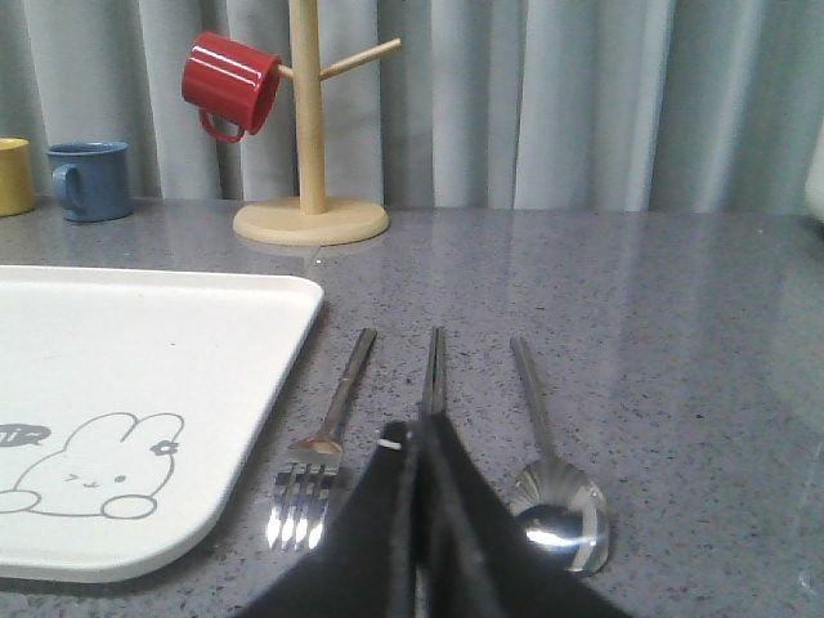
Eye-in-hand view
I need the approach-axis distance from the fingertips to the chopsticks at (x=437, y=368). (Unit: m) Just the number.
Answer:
0.219
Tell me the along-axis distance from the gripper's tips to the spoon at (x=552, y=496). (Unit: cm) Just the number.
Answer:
11.3
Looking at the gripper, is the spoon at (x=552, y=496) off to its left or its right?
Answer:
right
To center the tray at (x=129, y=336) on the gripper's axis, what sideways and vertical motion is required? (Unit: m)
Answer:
left by 0.173 and down by 0.088
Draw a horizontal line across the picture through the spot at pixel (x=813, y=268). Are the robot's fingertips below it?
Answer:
yes
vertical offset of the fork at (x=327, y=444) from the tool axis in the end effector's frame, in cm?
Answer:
down by 9.1
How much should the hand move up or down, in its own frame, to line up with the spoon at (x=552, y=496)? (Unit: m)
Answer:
down by 0.094
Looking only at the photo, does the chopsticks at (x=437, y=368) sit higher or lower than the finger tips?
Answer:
higher
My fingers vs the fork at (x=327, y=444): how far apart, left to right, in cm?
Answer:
left by 4.0
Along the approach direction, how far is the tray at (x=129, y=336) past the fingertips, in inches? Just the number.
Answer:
9.9
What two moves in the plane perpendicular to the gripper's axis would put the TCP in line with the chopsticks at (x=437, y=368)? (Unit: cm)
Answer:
right by 1.2 and down by 9.2
